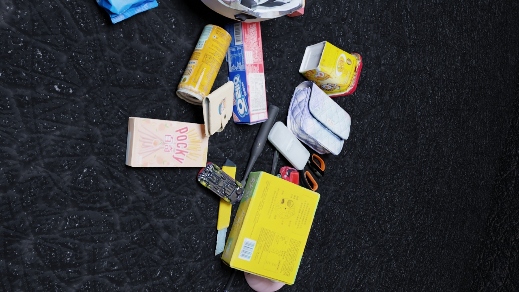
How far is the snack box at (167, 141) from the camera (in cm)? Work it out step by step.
Opposite edges: (127, 141), (207, 147)
True span: about 14.8 cm
Apparent span = sqrt((207 - 127)^2 + (147 - 141)^2) = 80 px
Focal length: about 370 px
Depth = focal length * true span / apparent span = 370 * 14.8 / 80 = 68.5 cm
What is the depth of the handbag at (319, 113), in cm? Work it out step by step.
Opposite edges: (291, 98), (342, 146)
True span: about 17.9 cm
Apparent span = sqrt((342 - 291)^2 + (146 - 98)^2) = 70 px
Depth = focal length * true span / apparent span = 370 * 17.9 / 70 = 94.6 cm
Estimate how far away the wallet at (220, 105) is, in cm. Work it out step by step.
Opposite edges: (232, 81), (207, 136)
True span: about 11.8 cm
Apparent span = sqrt((232 - 207)^2 + (136 - 81)^2) = 60 px
Depth = focal length * true span / apparent span = 370 * 11.8 / 60 = 72.8 cm
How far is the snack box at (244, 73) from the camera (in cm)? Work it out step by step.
Opposite edges: (242, 22), (250, 124)
True span: about 21.4 cm
Apparent span = sqrt((250 - 242)^2 + (124 - 22)^2) = 102 px
Depth = focal length * true span / apparent span = 370 * 21.4 / 102 = 77.6 cm
